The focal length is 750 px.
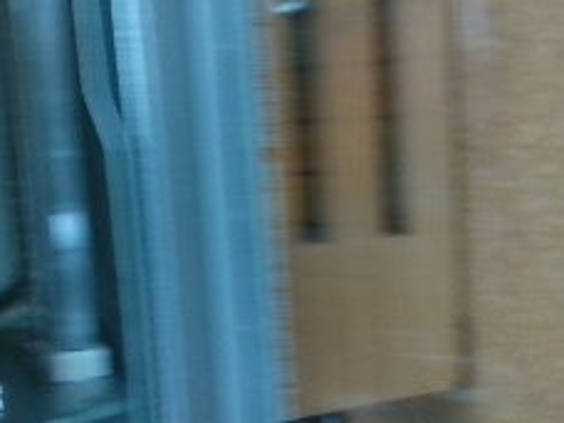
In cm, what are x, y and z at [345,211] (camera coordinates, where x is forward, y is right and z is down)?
(19.5, 1.6, 0.0)

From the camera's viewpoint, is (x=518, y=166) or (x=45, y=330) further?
(x=45, y=330)

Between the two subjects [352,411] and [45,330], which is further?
[45,330]

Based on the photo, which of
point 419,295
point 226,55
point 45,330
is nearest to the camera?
point 226,55

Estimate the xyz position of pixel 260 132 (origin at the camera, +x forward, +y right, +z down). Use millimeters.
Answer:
(164, -5, -17)

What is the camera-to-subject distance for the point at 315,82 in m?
0.189

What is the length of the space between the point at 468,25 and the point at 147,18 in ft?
0.272

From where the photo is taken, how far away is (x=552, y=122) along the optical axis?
17.5cm

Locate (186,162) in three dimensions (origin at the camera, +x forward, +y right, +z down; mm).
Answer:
(179, -23, -12)

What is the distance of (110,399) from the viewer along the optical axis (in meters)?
0.250

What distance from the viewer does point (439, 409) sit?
0.736ft

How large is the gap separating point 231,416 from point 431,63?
0.105 m

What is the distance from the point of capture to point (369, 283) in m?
0.199

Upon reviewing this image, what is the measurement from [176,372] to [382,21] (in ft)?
0.335

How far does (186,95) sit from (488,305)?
0.097 meters

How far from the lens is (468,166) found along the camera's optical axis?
0.202m

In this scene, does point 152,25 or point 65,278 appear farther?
point 65,278

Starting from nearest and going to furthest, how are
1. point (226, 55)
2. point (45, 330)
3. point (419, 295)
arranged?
point (226, 55) → point (419, 295) → point (45, 330)

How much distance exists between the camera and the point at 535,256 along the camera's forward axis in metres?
0.185

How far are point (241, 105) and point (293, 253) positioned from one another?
4.3cm

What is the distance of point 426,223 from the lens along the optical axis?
0.204m

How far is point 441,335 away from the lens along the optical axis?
209 millimetres

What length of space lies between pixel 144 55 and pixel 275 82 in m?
0.032
